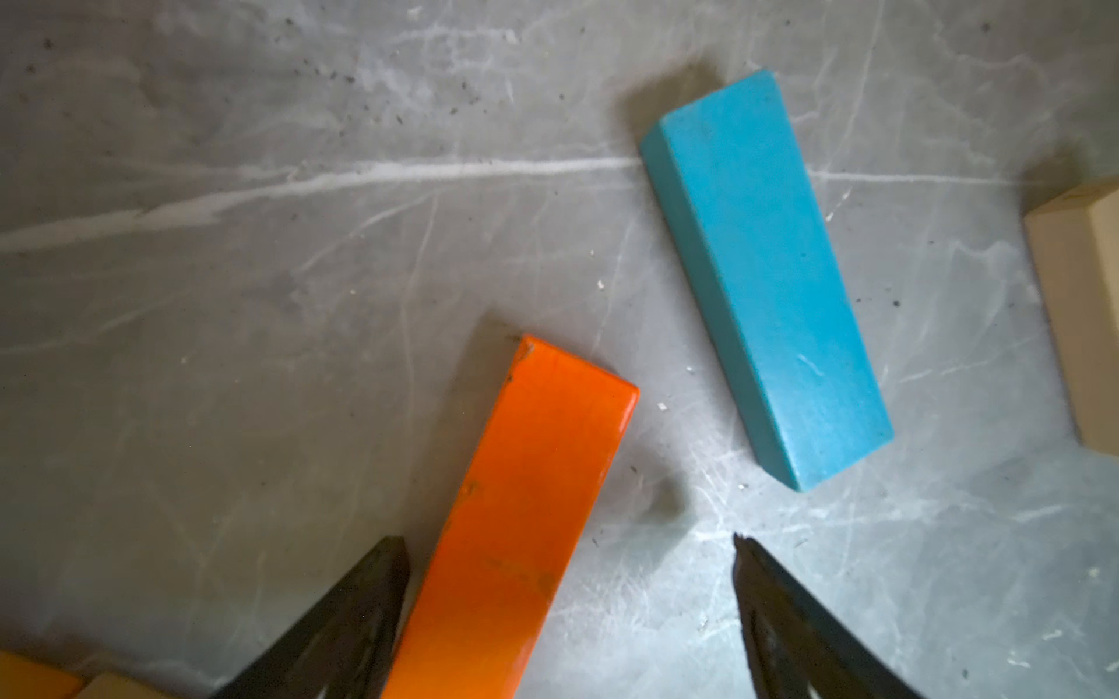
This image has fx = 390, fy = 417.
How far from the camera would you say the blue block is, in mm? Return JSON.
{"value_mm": 91}
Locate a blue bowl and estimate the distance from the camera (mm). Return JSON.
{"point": null, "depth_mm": null}
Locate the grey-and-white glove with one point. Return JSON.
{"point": null}
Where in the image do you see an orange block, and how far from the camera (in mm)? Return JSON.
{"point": [521, 515], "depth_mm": 86}
